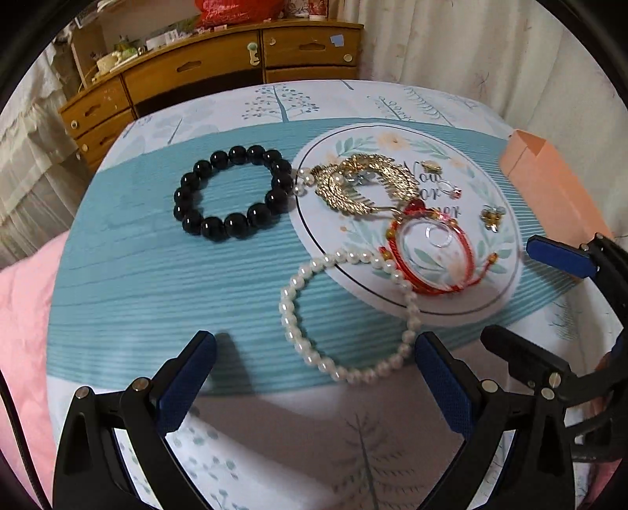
> Looking at this photo, is the point at <457, 182> or the point at <284, 408> farther from where the picture was taken?
The point at <457, 182>
> From the camera's point of view, how much farther is the point at <288, 142> than the point at <186, 401>?
0.117 metres
> Now determine: the point at <335, 367> or the point at <363, 215>, which is farther from the camera?
The point at <363, 215>
> I'm checking: the point at <426, 78> further than 0.8 metres from the camera? Yes or no?
No
> So how far is the point at <186, 401> from the point at <288, 142>?
0.201 metres
> Straight-line distance, the point at <335, 367> to the point at <457, 182>?
0.182 metres
